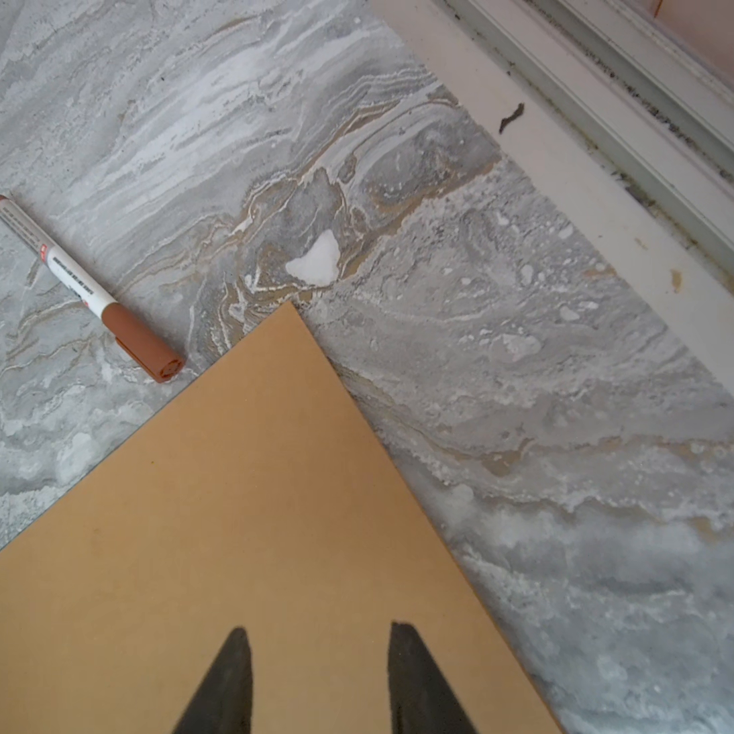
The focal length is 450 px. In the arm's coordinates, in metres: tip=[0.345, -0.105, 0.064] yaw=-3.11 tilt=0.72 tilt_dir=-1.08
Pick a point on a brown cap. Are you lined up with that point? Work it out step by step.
Brown cap: pixel (145, 344)
Where the gripper would land if it went straight down: (387, 595)
Error right in the image: about -0.095 m
Error up in the image: about 0.084 m
Image right, in the arm's axes = (cos(yaw), sin(yaw)) = (cos(-3.11), sin(-3.11)) = (-1.000, -0.032)
Image up, in the arm's axes = (-sin(yaw), cos(yaw)) = (0.032, -1.000)
Move = error right * image right + error up * image up = -0.095 * (-1.000, -0.032) + 0.084 * (0.032, -1.000) = (0.098, -0.081) m
New position = tip + move = (0.345, -0.105) + (0.098, -0.081) = (0.443, -0.186) m
Length of the move = sqrt(0.098^2 + (-0.081)^2) = 0.127 m
Lined up (within 0.02 m)? 0.127 >= 0.02, so no
